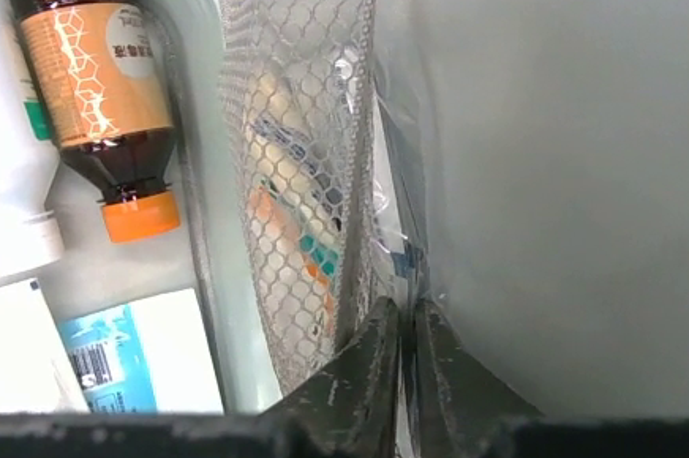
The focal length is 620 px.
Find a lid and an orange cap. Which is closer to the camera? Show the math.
Lid: pixel (15, 248), depth ≈ 22.5 cm
Orange cap: pixel (147, 217), depth ≈ 24.9 cm
Comparison: 22.5 < 24.9
Closer to the camera: lid
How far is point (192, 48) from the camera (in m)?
0.253
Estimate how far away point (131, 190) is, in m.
0.245
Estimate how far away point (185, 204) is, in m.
0.276
